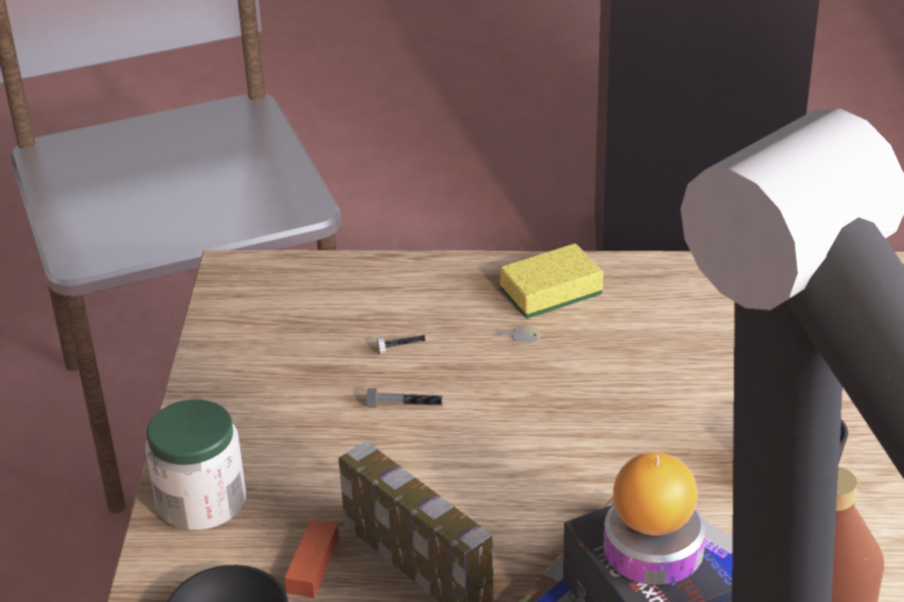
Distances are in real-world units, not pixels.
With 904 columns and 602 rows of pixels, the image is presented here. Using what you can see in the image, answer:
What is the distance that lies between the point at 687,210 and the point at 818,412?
0.15m

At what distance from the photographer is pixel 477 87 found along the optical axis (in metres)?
3.69

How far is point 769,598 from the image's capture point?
1056 mm

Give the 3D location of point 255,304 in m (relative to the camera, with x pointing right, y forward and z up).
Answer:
(-0.224, 1.922, -0.004)

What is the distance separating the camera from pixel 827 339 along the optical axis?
90.2 cm

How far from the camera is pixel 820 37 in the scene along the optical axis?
3833mm

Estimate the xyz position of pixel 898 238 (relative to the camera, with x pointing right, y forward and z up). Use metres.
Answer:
(0.849, 3.203, 0.119)

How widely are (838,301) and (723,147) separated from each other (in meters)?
1.88

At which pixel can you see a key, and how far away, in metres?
[524,335], 1.859 metres

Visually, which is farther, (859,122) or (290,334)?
(290,334)

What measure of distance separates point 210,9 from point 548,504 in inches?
51.24

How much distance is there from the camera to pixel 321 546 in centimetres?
158.6

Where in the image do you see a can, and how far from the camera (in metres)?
(653, 550), 1.400 metres

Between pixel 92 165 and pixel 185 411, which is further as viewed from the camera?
pixel 92 165

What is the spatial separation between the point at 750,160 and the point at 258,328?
1.06 m

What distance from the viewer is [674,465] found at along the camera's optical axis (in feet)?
4.56

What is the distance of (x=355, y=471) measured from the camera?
1567mm

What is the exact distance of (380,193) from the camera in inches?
132.89

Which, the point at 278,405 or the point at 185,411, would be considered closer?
the point at 185,411
